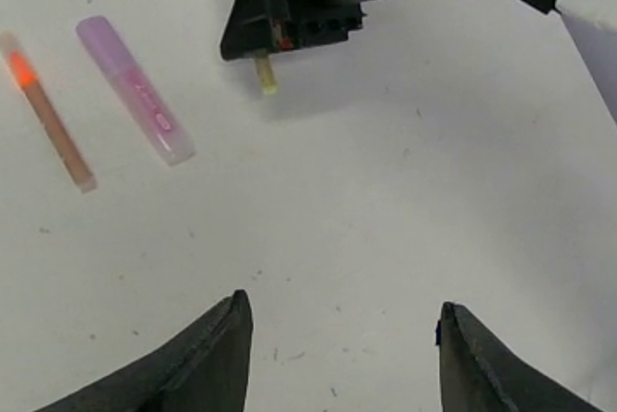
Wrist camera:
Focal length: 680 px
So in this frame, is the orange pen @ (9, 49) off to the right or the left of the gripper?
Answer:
left
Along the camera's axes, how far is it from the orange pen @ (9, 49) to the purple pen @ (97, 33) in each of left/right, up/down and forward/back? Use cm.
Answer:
right 5.3 centimetres, up 1.6 centimetres, forward 1.9 centimetres
